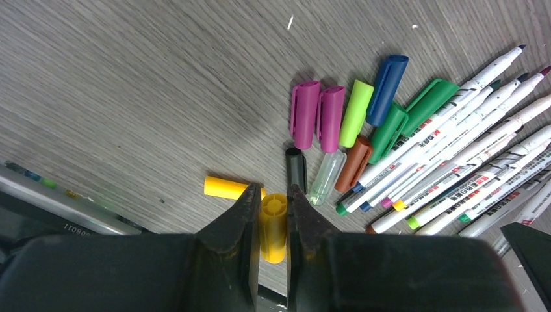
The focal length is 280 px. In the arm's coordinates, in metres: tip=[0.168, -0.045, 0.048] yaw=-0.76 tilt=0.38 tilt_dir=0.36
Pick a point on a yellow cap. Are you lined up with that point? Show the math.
Yellow cap: at (272, 216)
Spot straight below the gripper: (261, 154)
Error right in the image ~ -0.005 m (as if seen from straight overhead; perspective puts the point's pixel right of the landing spot)
Error up in the image ~ 0.011 m (as if seen from straight overhead; perspective puts the point's pixel below the landing spot)
Image right, in the arm's axes = (cos(yaw), sin(yaw)) = (cos(-0.76), sin(-0.76)) = (0.725, -0.689)
Image up, in the arm's axes = (-sin(yaw), cos(yaw)) = (0.689, 0.725)
Move = error right * image right + error up * image up = -0.005 * (0.725, -0.689) + 0.011 * (0.689, 0.725) = (0.004, 0.011) m
Goal = tip + move = (0.168, -0.045) + (0.004, 0.011) = (0.172, -0.034) m
Length of the move = sqrt(0.004**2 + 0.011**2) = 0.012 m
Lined up (within 0.02 m)? 0.012 < 0.02, so yes
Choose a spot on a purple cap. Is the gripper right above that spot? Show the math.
Purple cap: at (331, 97)
Spot straight below the gripper: (261, 154)
Error right in the image ~ 0.039 m
Error up in the image ~ 0.041 m
Image right, in the arm's axes = (cos(yaw), sin(yaw)) = (cos(-0.76), sin(-0.76)) = (0.725, -0.689)
Image up, in the arm's axes = (-sin(yaw), cos(yaw)) = (0.689, 0.725)
Move = error right * image right + error up * image up = 0.039 * (0.725, -0.689) + 0.041 * (0.689, 0.725) = (0.057, 0.003) m
Goal = tip + move = (0.168, -0.045) + (0.057, 0.003) = (0.225, -0.042) m
Length of the move = sqrt(0.057**2 + 0.003**2) = 0.057 m
Lined up (within 0.02 m)? 0.057 >= 0.02, so no
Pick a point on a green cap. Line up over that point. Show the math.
Green cap: at (362, 90)
Spot straight below the gripper: (261, 154)
Error right in the image ~ 0.056 m
Error up in the image ~ 0.044 m
Image right, in the arm's axes = (cos(yaw), sin(yaw)) = (cos(-0.76), sin(-0.76)) = (0.725, -0.689)
Image up, in the arm's axes = (-sin(yaw), cos(yaw)) = (0.689, 0.725)
Move = error right * image right + error up * image up = 0.056 * (0.725, -0.689) + 0.044 * (0.689, 0.725) = (0.071, -0.007) m
Goal = tip + move = (0.168, -0.045) + (0.071, -0.007) = (0.239, -0.052) m
Length of the move = sqrt(0.071**2 + (-0.007)**2) = 0.071 m
Already lined up (within 0.02 m)? 0.071 >= 0.02, so no
